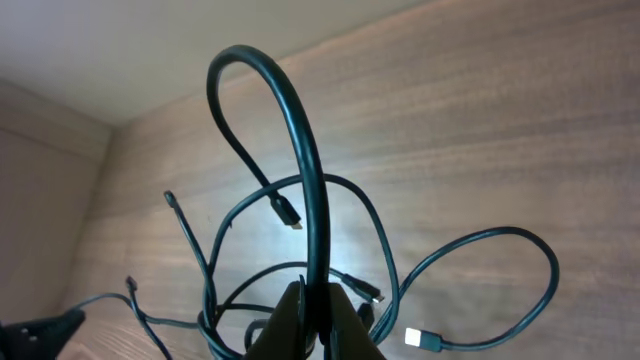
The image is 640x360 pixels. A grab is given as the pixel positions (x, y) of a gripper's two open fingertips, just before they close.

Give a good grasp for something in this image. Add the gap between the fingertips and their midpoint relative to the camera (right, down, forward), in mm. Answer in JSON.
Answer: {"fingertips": [[370, 233], [390, 219]], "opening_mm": 31, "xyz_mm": [77, 58, 392]}

